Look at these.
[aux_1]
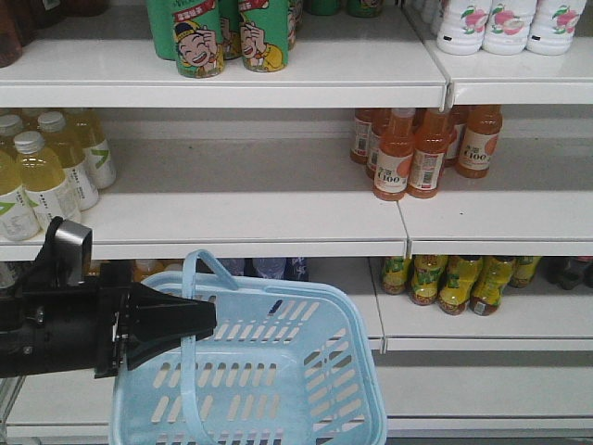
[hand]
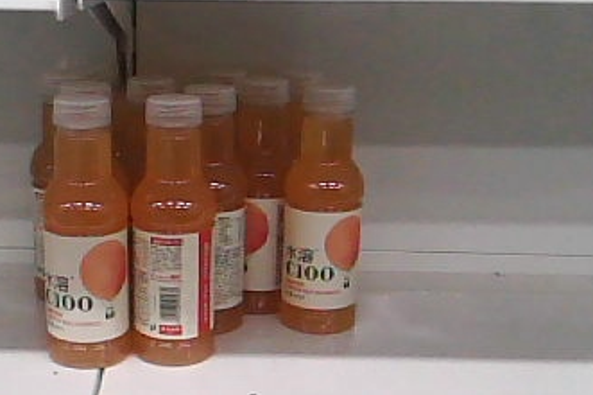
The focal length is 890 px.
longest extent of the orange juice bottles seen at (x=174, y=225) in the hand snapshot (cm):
20
